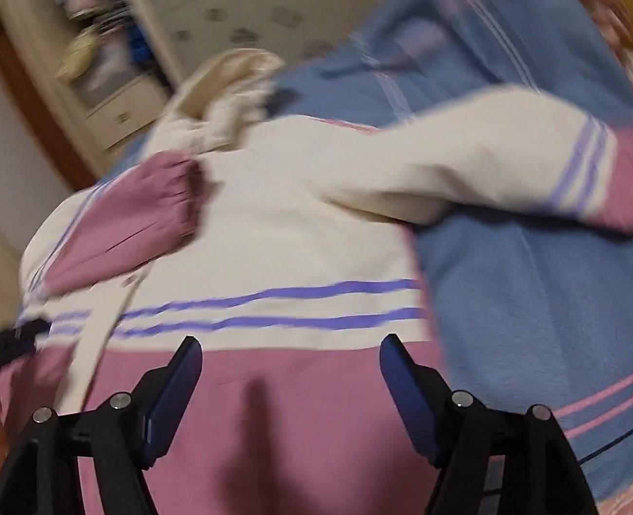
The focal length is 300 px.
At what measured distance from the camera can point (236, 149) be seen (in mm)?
345

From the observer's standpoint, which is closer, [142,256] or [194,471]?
[194,471]

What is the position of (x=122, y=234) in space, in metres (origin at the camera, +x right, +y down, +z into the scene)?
(-0.187, -0.024, 0.247)

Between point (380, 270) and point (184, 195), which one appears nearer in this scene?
point (380, 270)

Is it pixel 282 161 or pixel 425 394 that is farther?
pixel 282 161

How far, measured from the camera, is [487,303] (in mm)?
149

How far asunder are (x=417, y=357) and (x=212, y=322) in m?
0.12

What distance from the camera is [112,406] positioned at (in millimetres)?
61

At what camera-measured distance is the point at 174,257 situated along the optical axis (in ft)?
0.78

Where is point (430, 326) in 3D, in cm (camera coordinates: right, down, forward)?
(5.8, 3.4, 14.2)

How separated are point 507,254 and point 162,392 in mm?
194

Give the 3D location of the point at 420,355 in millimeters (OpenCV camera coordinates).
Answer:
(49, 45, 129)

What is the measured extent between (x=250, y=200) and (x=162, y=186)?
9.4 centimetres

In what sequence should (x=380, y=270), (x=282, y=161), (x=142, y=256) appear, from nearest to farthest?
(x=380, y=270) → (x=142, y=256) → (x=282, y=161)

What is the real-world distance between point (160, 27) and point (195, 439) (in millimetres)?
1103

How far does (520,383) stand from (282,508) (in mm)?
125

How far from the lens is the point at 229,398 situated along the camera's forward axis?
0.446 feet

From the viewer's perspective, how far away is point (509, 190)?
162mm

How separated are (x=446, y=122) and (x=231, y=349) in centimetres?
20.9

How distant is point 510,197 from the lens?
16.4 centimetres

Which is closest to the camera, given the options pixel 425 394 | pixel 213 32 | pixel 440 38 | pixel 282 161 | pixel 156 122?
pixel 425 394

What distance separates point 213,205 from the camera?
0.27 metres

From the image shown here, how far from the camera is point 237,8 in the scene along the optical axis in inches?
26.55
